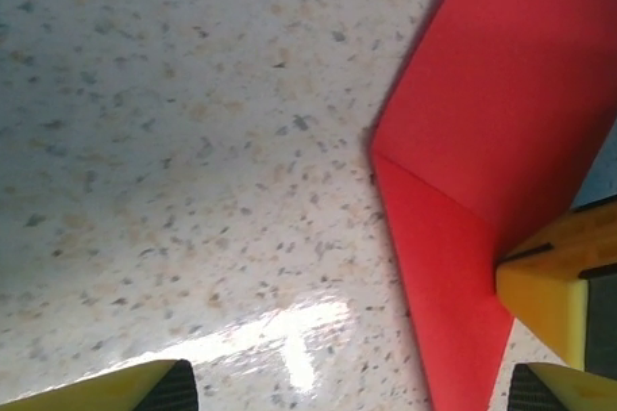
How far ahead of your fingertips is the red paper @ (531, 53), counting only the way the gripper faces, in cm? 11.9
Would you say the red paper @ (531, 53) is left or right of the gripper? right
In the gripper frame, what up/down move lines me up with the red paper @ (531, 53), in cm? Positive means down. -3.3
